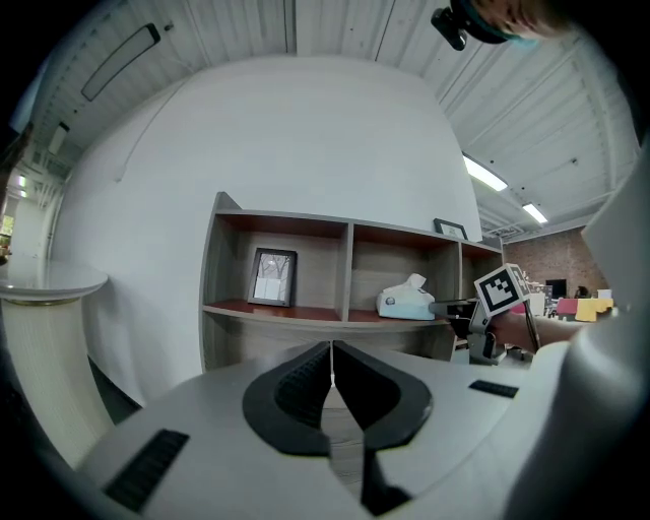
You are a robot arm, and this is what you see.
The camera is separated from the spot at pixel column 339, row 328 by 41.1 centimetres.
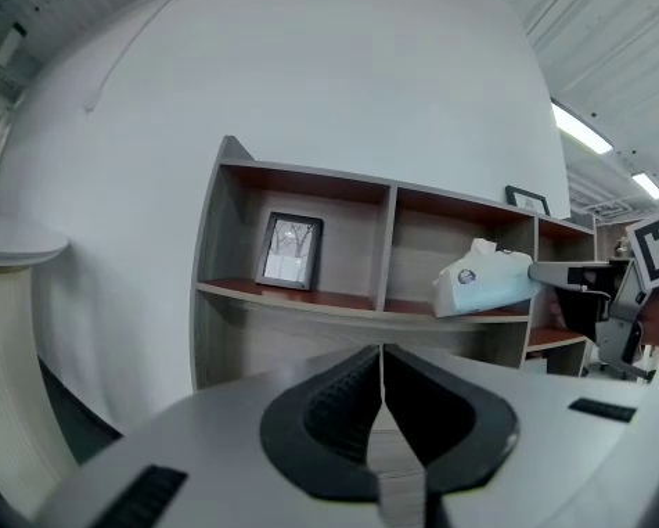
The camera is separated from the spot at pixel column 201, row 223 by 33.7 centimetres.
